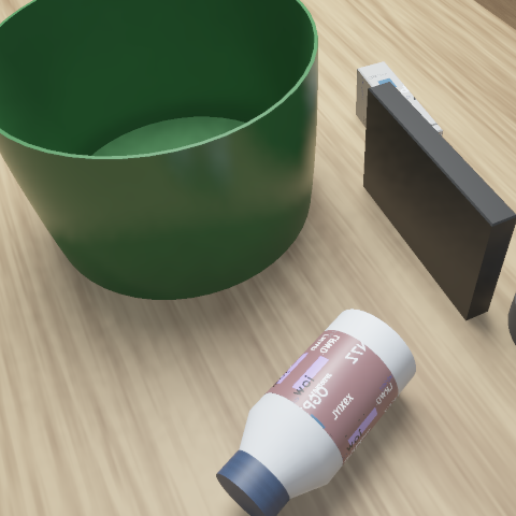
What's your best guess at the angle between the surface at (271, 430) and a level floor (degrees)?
29
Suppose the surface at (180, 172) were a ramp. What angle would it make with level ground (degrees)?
89
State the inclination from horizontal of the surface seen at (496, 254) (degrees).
90
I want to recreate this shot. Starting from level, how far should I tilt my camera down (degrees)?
50
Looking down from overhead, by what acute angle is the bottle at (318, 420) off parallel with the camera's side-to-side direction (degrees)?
48
